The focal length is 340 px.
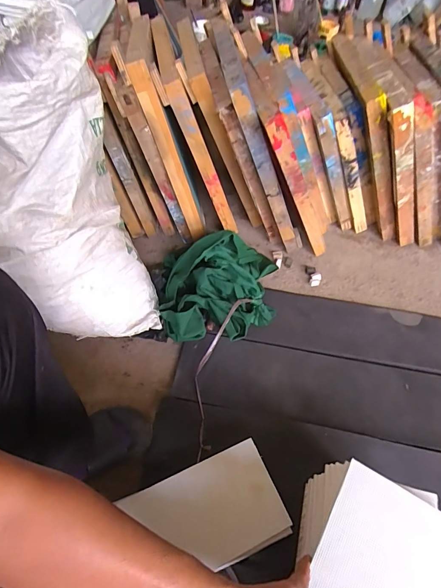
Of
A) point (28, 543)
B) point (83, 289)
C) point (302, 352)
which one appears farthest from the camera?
point (302, 352)

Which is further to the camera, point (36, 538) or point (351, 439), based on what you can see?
point (351, 439)

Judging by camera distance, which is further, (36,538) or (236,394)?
(236,394)

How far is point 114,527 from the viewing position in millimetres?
322

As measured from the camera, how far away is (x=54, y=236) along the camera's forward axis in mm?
598

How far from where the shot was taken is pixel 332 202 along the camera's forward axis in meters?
1.015

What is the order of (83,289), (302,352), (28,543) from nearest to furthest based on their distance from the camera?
(28,543)
(83,289)
(302,352)

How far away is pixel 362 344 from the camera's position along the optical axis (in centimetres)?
83.0

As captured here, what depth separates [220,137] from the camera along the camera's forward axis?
83.2 centimetres

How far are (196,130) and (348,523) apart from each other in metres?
0.772

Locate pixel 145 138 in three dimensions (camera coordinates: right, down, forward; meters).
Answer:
(-0.163, -0.338, 0.733)

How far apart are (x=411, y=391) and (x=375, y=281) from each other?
0.323m

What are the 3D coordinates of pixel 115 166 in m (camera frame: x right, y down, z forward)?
(-0.256, -0.310, 0.819)

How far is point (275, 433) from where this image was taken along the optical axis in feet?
2.253

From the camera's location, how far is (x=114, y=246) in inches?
28.86

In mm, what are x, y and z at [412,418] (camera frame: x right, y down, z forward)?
(411, 267, 725)

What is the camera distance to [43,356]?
43.1 centimetres

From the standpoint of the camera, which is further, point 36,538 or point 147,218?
point 147,218

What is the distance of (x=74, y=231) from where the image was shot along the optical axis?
0.631 m

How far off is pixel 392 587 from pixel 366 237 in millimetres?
868

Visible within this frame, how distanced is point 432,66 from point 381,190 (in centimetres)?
29.0

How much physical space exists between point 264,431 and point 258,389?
0.092 meters

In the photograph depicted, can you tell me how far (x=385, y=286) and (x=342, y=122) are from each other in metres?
0.450
